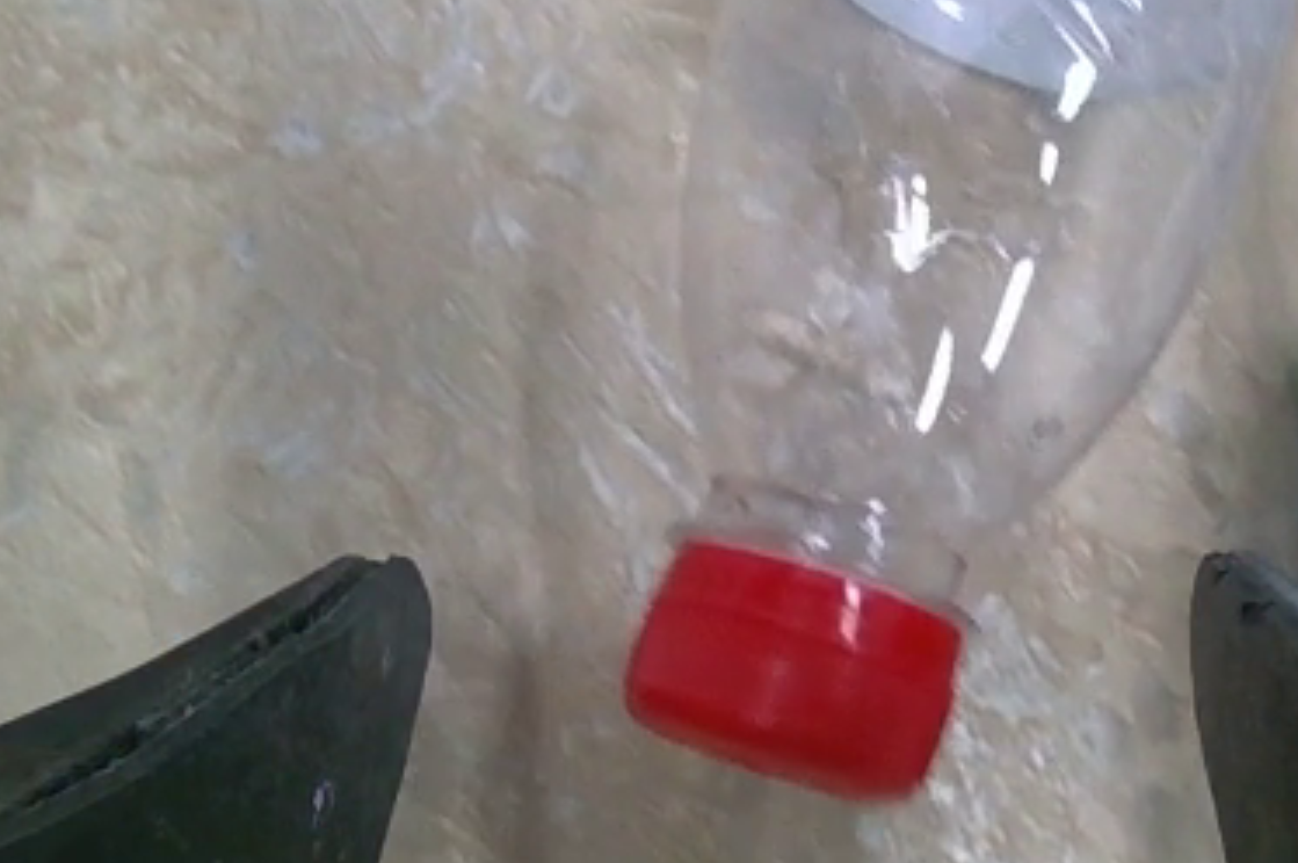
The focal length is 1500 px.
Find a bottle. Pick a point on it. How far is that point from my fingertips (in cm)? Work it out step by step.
Where the fingertips would meet: pixel (802, 585), depth ≈ 14.8 cm
Bottle: pixel (1003, 22), depth ≈ 14.9 cm
Ahead = object depth - fingertip depth = 14.9 - 14.8 = 0.1 cm
Right of the fingertips ≈ 2.0 cm
Down from the fingertips ≈ -5.6 cm
Distance = √(ahead² + right² + down²) = √(0.1² + 2.0² + (-5.6)²) = 5.9 cm
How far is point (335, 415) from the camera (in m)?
0.17
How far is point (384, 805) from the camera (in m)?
0.14
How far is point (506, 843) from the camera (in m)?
0.17
